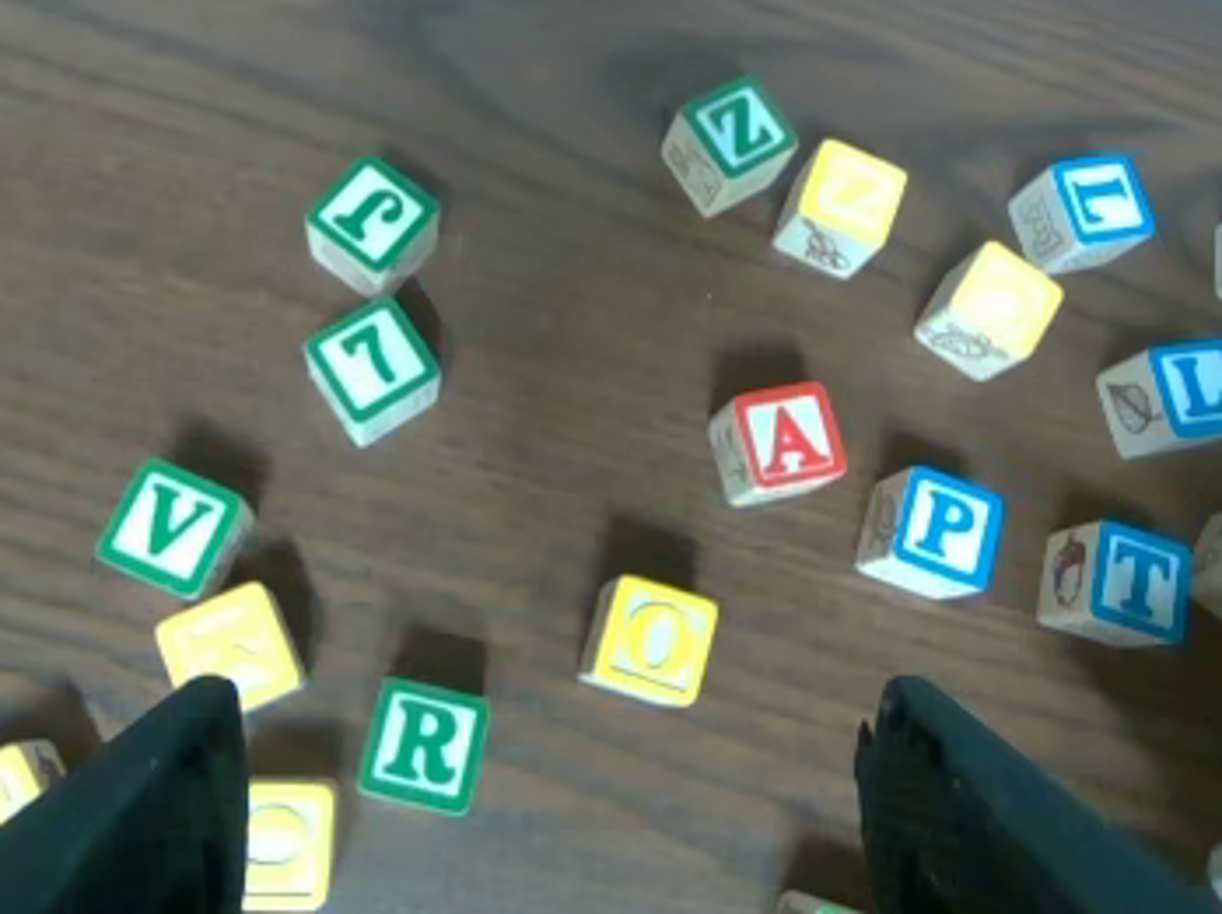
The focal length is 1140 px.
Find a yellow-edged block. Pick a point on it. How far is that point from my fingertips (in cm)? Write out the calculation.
Where the fingertips would meet: at (536, 743), depth ≈ 9.5 cm
Yellow-edged block: at (653, 639), depth ≈ 31.6 cm
Forward = object depth − fingertip depth = 31.6 − 9.5 = 22.1 cm
Right of the fingertips ≈ 3.0 cm
Down from the fingertips ≈ 4.9 cm
Straight-line distance = √(forward² + right² + down²) = √(22.1² + 3.0² + 4.9²) = 22.8 cm
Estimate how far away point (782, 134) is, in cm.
37.0
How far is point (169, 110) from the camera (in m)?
0.38
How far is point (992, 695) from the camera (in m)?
0.35
